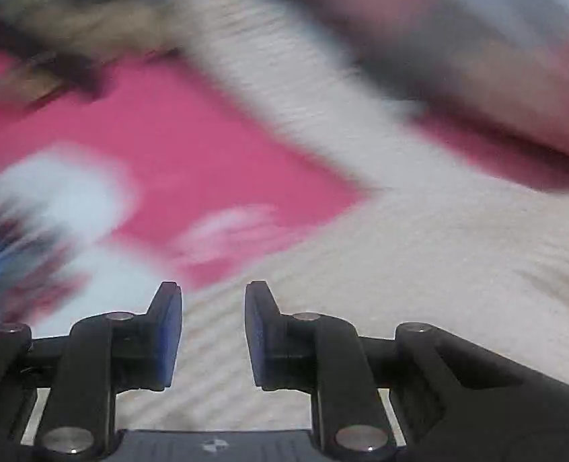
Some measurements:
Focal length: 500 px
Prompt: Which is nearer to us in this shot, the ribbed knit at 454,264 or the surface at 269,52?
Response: The ribbed knit at 454,264.

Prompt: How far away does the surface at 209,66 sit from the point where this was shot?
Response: ~49.5 centimeters.

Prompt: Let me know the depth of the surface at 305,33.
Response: ~57.3 centimeters.

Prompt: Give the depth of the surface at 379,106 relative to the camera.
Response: ~53.1 centimeters.

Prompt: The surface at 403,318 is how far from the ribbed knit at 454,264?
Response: ~8.0 centimeters.

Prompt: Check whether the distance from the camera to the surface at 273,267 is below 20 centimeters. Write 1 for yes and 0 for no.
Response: 0

